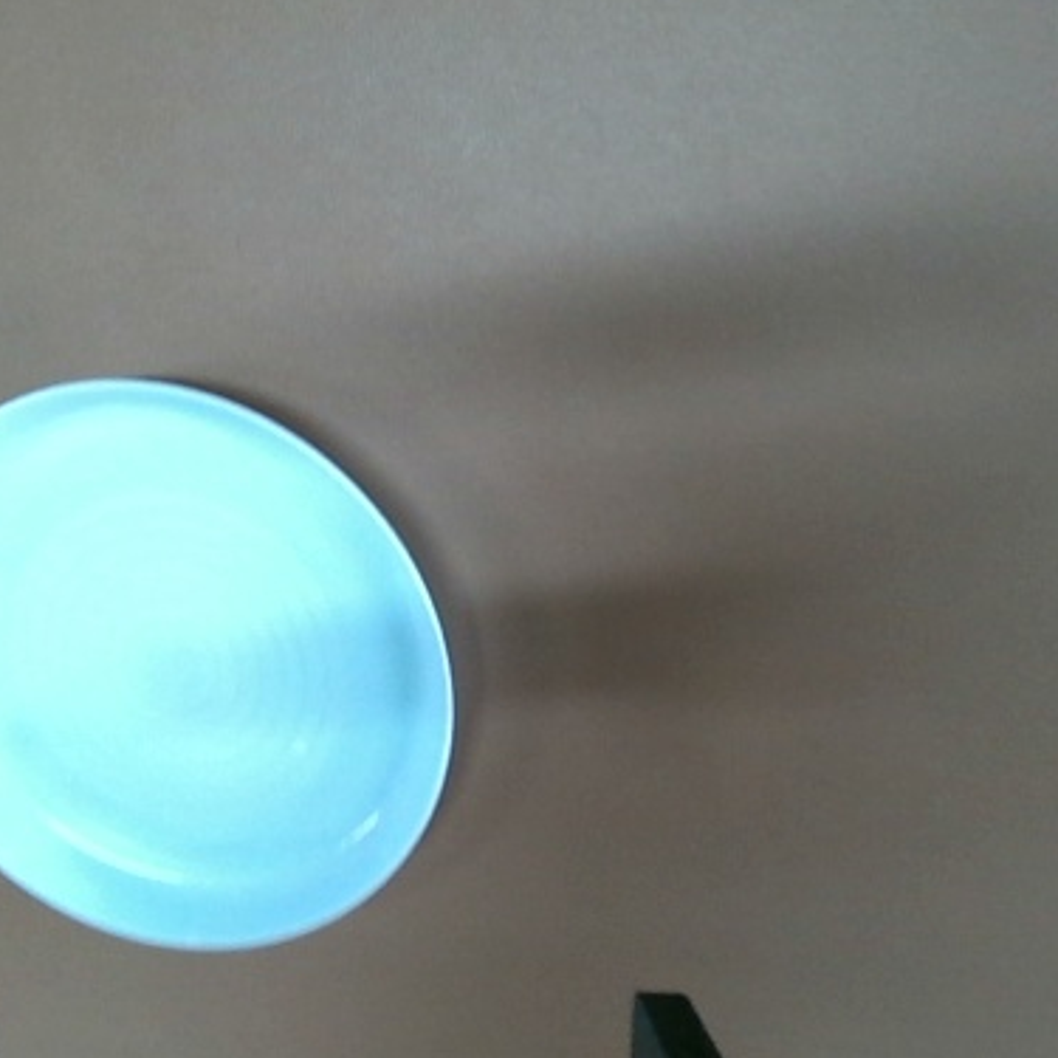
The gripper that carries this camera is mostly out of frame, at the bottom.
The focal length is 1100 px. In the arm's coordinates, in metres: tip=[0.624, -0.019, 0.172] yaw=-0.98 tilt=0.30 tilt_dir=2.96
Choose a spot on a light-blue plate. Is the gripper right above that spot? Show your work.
Light-blue plate: at (165, 658)
Where the gripper would land: (475, 636)
Error right in the image ≈ -0.098 m
Error up in the image ≈ -0.014 m
Image right, in the arm's axes = (cos(yaw), sin(yaw)) = (cos(-0.98), sin(-0.98)) = (0.557, -0.830)
Image up, in the arm's axes = (-sin(yaw), cos(yaw)) = (0.830, 0.557)
Move = error right · image right + error up · image up = -0.098 · (0.557, -0.830) + (-0.014) · (0.830, 0.557) = (-0.066, 0.074) m
New position = tip + move = (0.624, -0.019) + (-0.066, 0.074) = (0.558, 0.055) m
Distance to move = √((-0.066)² + 0.074²) = 0.099 m
Lined up (within 0.02 m)? 0.099 ≥ 0.02, so no
